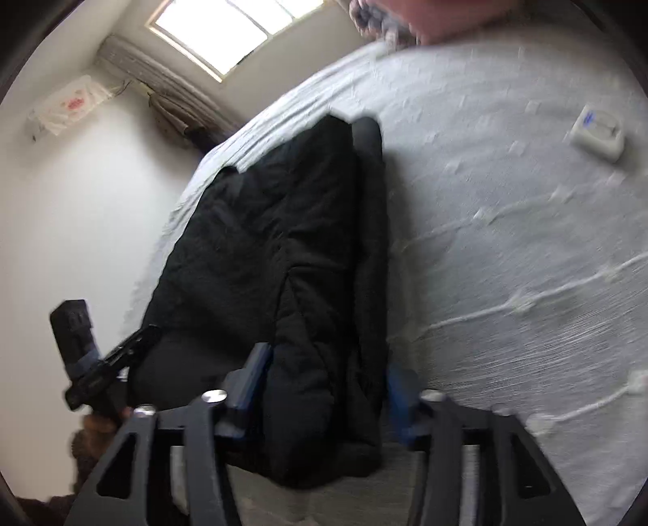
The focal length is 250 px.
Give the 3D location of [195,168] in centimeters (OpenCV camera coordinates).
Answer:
(-126.1, -109.7, 200.4)

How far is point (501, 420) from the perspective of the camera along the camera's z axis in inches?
2.14

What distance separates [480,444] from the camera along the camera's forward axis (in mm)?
55

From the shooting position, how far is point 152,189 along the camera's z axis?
1620mm

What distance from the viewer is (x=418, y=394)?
75 millimetres

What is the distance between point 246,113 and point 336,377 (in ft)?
8.673

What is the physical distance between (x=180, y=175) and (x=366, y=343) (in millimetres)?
2434

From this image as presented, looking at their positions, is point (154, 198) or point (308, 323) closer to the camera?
point (308, 323)

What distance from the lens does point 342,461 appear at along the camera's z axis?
8.5cm

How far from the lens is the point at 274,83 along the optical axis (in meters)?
1.740

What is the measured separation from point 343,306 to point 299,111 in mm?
586

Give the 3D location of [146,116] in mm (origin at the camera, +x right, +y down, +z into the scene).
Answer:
(-1726, -1586, 1537)

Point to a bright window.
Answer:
(239,28)

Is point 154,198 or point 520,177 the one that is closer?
point 520,177

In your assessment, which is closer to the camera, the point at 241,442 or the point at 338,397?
the point at 241,442

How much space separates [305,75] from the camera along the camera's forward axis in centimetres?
168.7

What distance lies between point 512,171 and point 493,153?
0.085ft

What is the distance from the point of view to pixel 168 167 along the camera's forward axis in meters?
1.761
